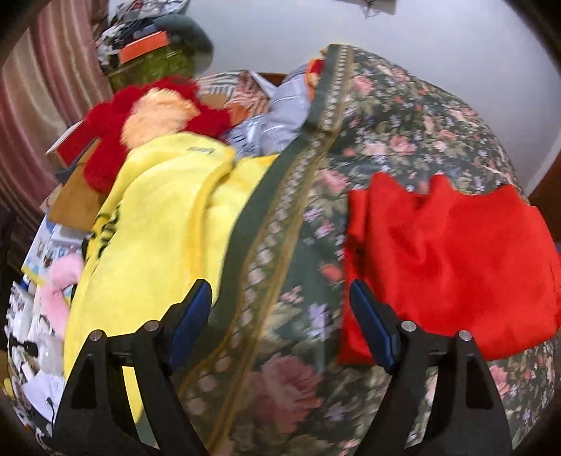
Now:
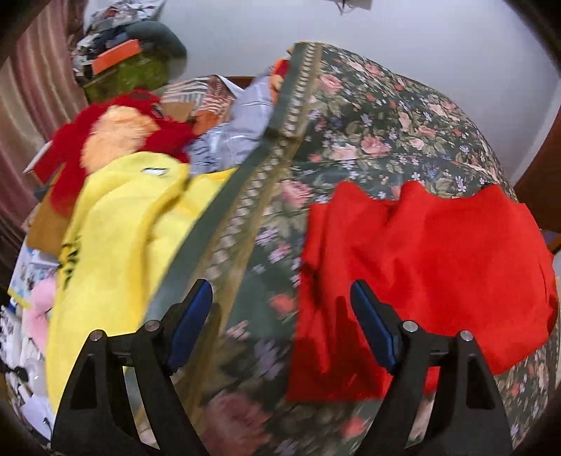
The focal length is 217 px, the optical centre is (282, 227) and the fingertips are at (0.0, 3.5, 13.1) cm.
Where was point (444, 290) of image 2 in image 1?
[467, 274]
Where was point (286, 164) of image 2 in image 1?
[323, 155]
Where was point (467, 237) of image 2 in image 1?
[486, 230]
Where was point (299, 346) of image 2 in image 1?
[348, 310]
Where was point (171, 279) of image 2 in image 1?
[236, 241]
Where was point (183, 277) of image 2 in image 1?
[248, 240]
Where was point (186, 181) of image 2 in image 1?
[233, 162]
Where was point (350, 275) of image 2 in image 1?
[389, 253]
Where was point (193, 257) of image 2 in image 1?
[255, 223]
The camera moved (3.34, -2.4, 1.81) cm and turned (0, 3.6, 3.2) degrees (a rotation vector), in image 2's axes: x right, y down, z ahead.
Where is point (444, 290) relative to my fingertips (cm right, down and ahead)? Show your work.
Match in image 1: (467, 274)
Lens distortion: too large to triangulate
Depth by eye ≈ 15.4 cm
Right of the camera ≈ 15.2 cm
Down from the camera ≈ 5.9 cm
From the fingertips = (right, down, depth) - fingertips = (15.2, 5.9, 15.4) - (0.0, 3.5, 13.1) = (15.2, 2.4, 2.3) cm
Would closing now pinch that exact spot? no
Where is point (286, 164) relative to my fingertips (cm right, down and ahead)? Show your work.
Match in image 1: (323, 155)
Lens distortion: too large to triangulate
Depth by eye ≈ 32.8 cm
Right of the camera ≈ 0.7 cm
Down from the camera ≈ -9.7 cm
From the fingertips = (right, down, depth) - fingertips = (0.7, -9.7, 32.8) - (0.0, 3.5, 13.1) = (0.7, -13.2, 19.7) cm
Would closing now pinch that exact spot? no
